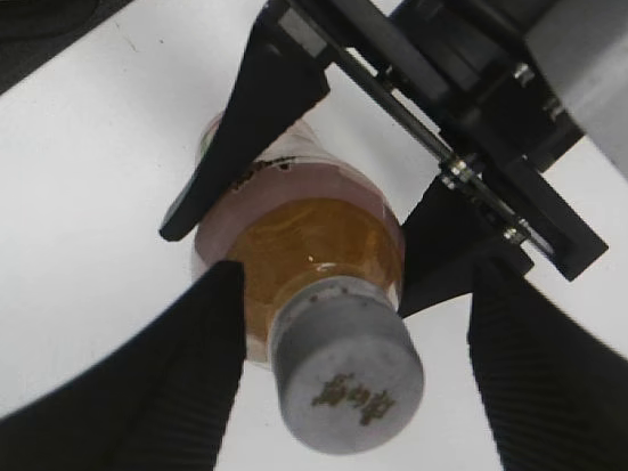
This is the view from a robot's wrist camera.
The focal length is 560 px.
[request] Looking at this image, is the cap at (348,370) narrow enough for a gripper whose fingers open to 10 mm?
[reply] no
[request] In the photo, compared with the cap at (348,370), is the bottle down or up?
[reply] up
